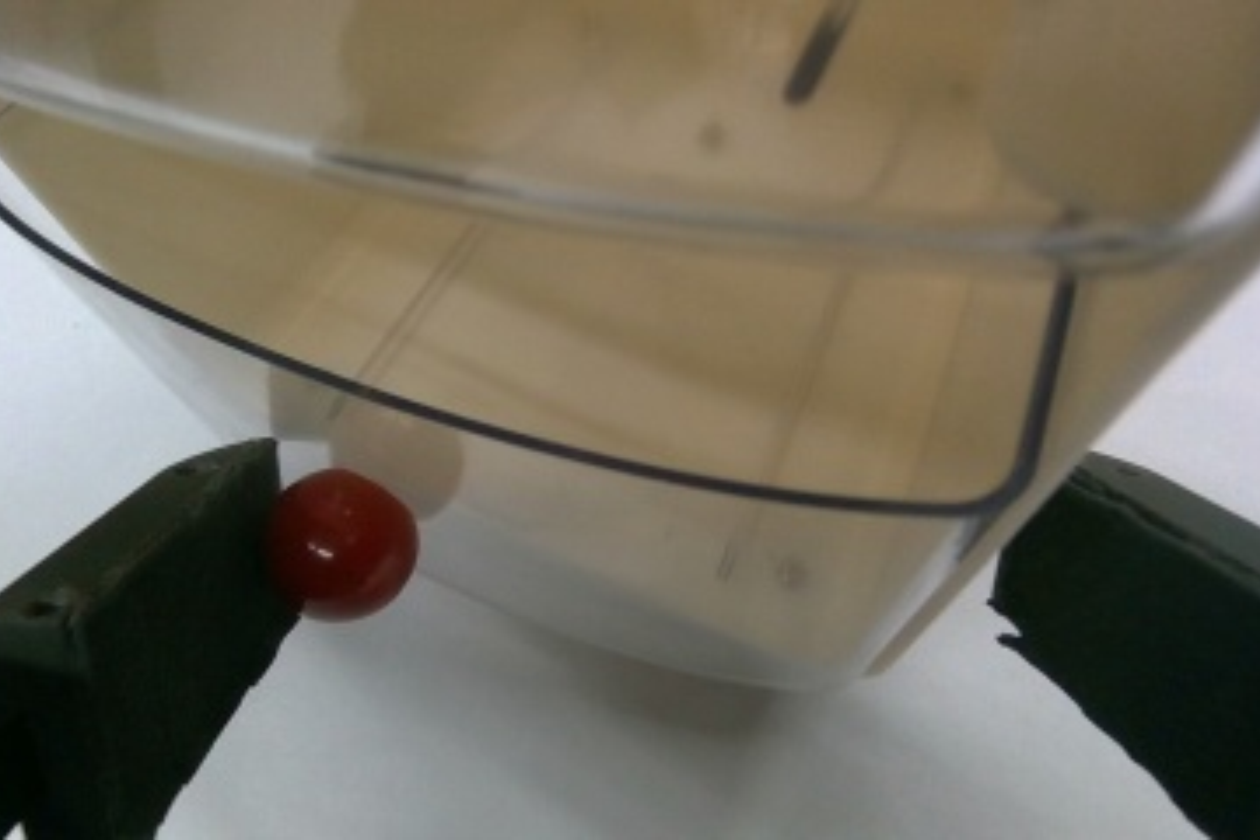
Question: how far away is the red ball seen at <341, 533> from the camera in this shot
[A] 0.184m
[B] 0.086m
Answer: [B] 0.086m

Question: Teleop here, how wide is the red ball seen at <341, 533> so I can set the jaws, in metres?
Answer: 0.018m

